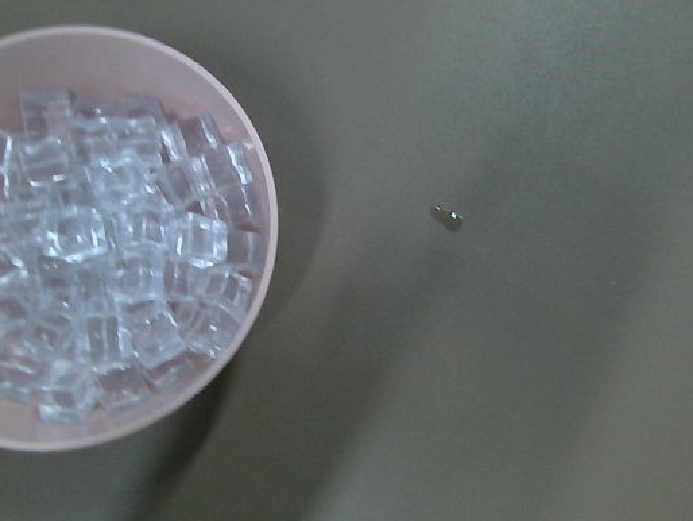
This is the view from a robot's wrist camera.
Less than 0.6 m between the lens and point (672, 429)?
yep
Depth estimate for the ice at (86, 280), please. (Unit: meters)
0.315 m
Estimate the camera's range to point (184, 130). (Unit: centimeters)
32.4 cm
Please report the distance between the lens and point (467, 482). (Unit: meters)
0.354 m
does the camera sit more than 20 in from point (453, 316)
nope
